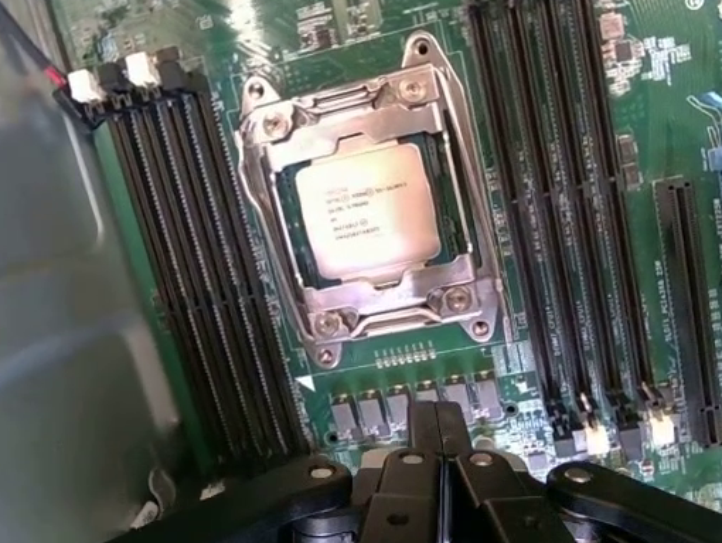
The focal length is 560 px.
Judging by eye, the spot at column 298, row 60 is 7.3 inches from the camera.
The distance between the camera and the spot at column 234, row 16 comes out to 7.3 inches.
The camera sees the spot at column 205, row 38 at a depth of 7.4 inches.
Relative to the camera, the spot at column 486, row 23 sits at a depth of 6.6 inches.
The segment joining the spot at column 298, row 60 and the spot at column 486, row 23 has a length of 2.4 inches.
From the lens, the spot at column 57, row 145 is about 7.4 inches away.
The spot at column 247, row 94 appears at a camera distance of 7.4 inches.
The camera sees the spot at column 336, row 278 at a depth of 7.5 inches.
